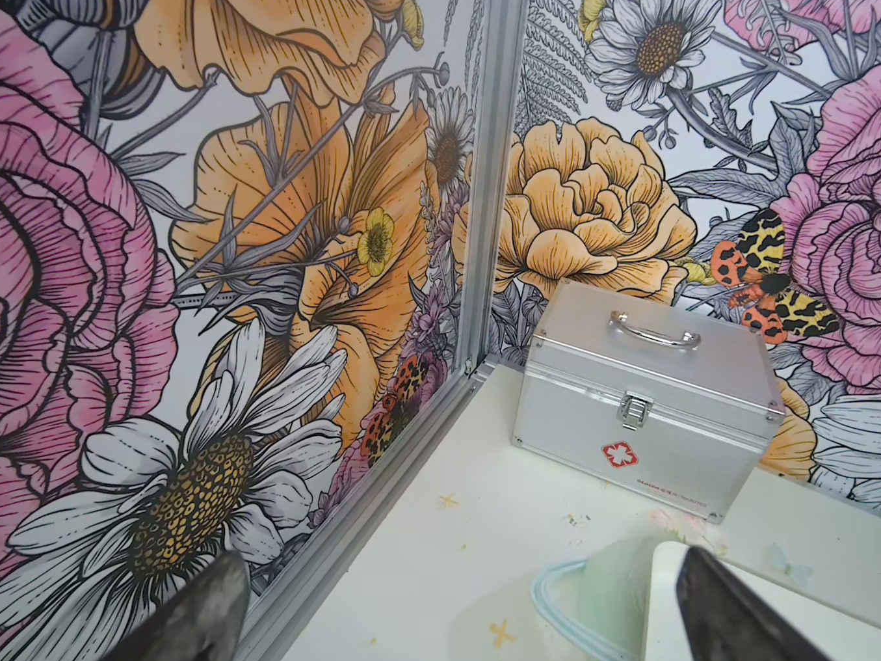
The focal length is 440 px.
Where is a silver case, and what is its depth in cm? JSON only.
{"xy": [700, 442], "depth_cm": 45.6}
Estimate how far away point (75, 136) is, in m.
0.200
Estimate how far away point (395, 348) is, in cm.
53.5
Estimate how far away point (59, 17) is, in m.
0.183
